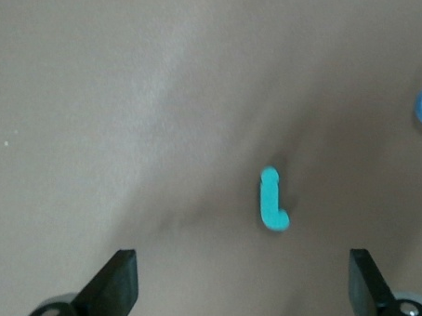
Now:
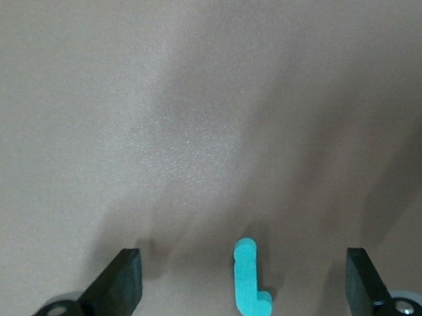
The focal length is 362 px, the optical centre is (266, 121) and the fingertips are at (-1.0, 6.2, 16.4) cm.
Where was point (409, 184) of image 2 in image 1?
[399, 133]
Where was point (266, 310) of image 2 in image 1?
[285, 223]
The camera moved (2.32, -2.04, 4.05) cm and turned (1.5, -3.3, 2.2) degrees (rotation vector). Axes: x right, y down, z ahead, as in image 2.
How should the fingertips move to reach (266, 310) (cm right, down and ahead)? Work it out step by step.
Match in image 1: (285, 223)
Lens distortion: small
Corrected for the turn = (285, 223) rotated by (-1.5, 3.3, -2.2) degrees = (310, 233)
Shift in y = 233 − 310 = -77 px
Pixels from centre = 233 − 121 = 112 px
Depth = (focal length × move down − pixels from centre × move ahead) ÷ shift = (362 × (-2.04) − 112 × 4.05) ÷ (-77) = (-738.48 − 453.6) ÷ (-77) = -1192.08 ÷ (-77) = 15.5 cm
Right of the camera = (x − centre x) × depth ÷ focal length = (266 − 266) × 15.5 ÷ 362 = 0.0 cm
Down from the camera = (y − centre y) × depth ÷ focal length = (310 − 121) × 15.5 ÷ 362 = 8.1 cm
From the fingertips = (right, down, depth) − fingertips = (0.0, 8.1, 15.5) − (-1.0, 6.2, 16.4) = (1.0, 1.9, -0.9) cm
Between the fingers? no
